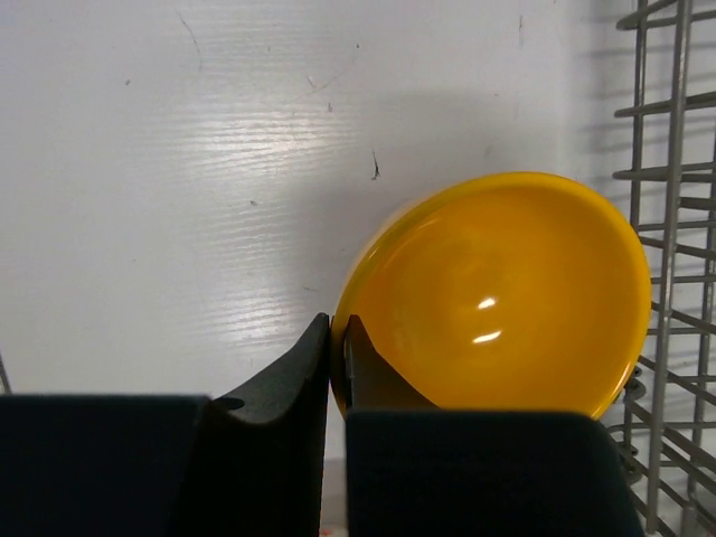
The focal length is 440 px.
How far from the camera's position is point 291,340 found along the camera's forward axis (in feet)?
0.83

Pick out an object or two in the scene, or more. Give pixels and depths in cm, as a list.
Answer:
- yellow bowl (503,291): 17.6 cm
- dish rack (671,224): 17.9 cm

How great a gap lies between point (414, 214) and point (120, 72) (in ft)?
0.58

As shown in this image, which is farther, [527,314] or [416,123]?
[416,123]

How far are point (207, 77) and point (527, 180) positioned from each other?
0.552 feet

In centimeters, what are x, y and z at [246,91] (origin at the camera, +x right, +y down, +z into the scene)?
(-5.6, -9.1, 22.1)

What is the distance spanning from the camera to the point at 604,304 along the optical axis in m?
0.16

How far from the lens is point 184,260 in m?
0.24

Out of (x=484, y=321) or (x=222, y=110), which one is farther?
(x=222, y=110)

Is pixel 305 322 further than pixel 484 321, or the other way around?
pixel 305 322

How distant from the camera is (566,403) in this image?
0.17 metres

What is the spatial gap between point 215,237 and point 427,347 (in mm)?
129

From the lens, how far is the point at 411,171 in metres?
0.24

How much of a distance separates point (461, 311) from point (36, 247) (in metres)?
0.22

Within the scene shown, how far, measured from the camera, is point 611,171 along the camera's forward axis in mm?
248

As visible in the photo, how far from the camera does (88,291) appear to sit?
235 millimetres

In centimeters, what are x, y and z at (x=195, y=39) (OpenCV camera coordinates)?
(-7.9, -11.4, 21.3)

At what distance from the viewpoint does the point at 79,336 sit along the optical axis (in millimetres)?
240
